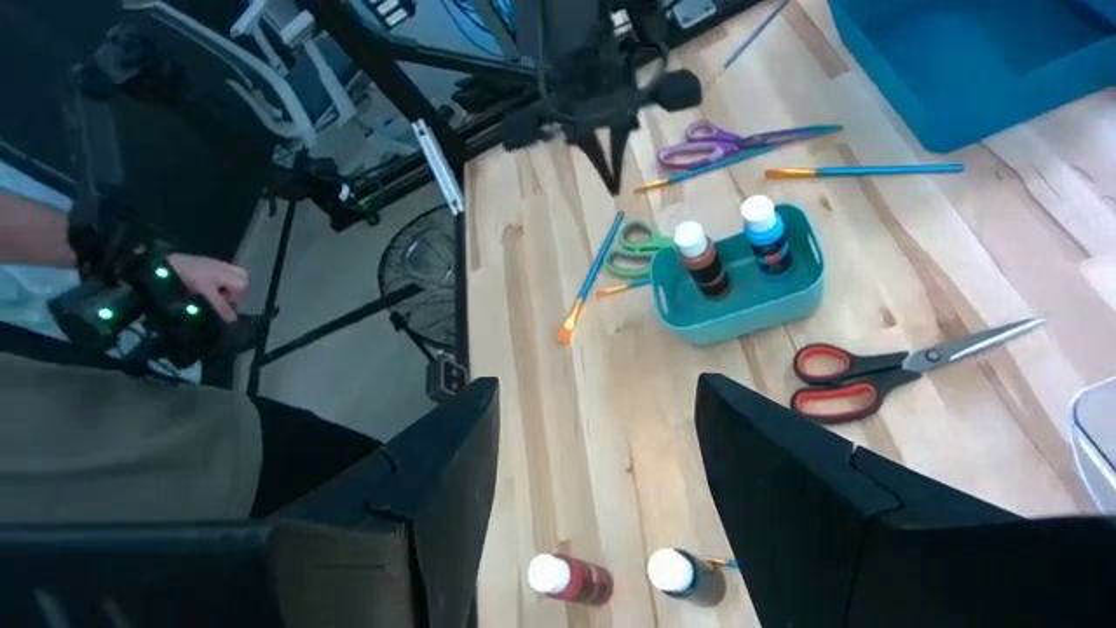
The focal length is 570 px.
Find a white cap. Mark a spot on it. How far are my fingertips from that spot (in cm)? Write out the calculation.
Where the fingertips would meet: at (610, 404), depth ≈ 10.9 cm
White cap: at (672, 574), depth ≈ 38.9 cm
Ahead = object depth - fingertip depth = 38.9 - 10.9 = 28.0 cm
Right of the fingertips ≈ 7.0 cm
Down from the fingertips ≈ 16.6 cm
Total distance = √(ahead² + right² + down²) = √(28.0² + 7.0² + 16.6²) = 33.3 cm
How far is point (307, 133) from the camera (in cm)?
220.6
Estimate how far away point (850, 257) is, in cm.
54.0
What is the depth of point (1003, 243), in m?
0.48
